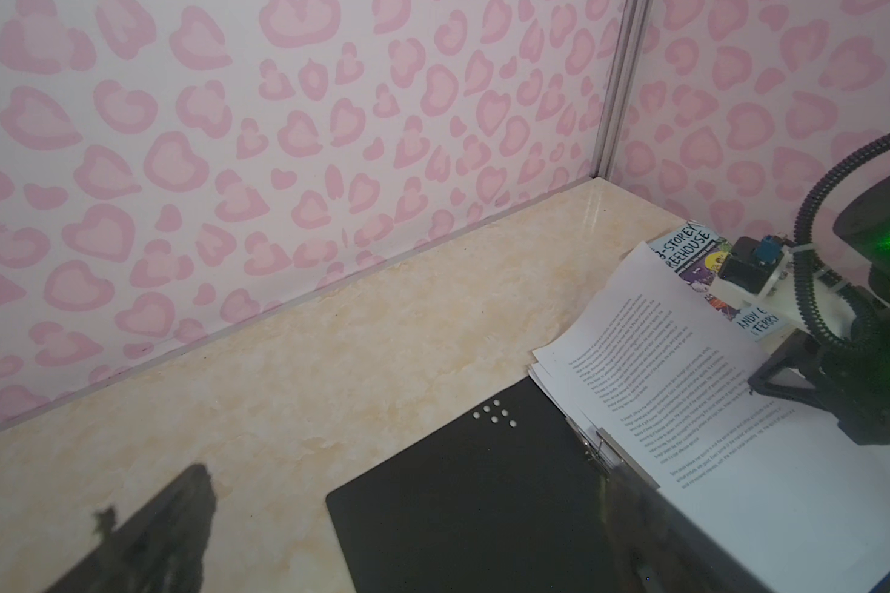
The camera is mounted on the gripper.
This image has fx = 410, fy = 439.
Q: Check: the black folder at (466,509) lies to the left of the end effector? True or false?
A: false
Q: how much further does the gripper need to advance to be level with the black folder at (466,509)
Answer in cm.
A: About 19.6 cm along the axis.
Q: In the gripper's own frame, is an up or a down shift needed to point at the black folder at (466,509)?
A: It's down in the gripper's frame.
